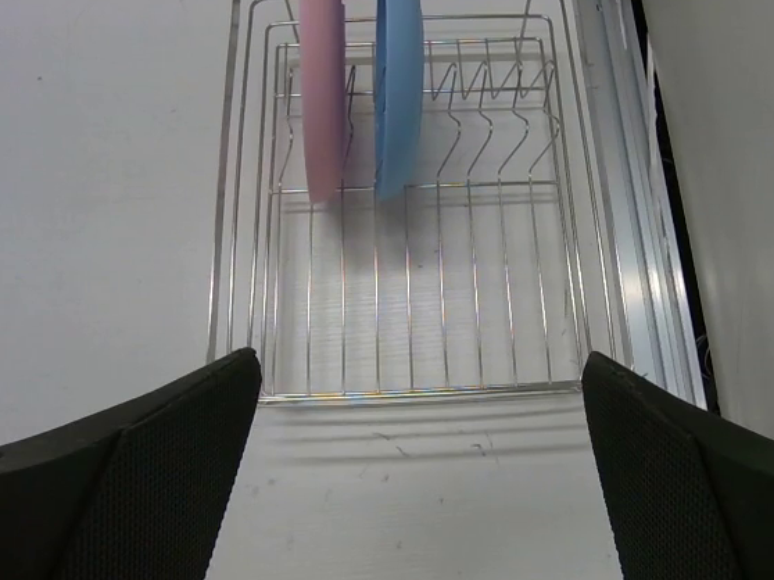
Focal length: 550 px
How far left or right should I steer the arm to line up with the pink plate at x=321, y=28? left: 7.5 cm
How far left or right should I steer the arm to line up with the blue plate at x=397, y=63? left: 2.5 cm
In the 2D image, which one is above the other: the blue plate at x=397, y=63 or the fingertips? the blue plate at x=397, y=63
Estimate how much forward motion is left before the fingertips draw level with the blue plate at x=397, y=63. 26.2 cm
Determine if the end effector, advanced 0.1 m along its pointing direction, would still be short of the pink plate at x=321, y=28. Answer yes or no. yes
